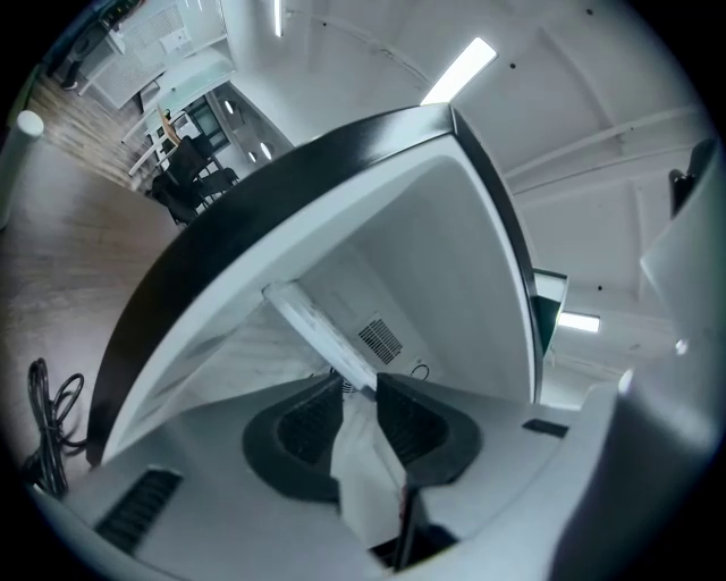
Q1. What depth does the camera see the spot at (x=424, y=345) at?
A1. Around 32.0 cm

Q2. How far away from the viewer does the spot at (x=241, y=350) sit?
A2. Around 22.9 cm

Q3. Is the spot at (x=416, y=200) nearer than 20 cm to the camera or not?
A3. Yes

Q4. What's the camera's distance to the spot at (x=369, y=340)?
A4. Around 28.6 cm

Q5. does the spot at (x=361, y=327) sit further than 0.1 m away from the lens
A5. Yes

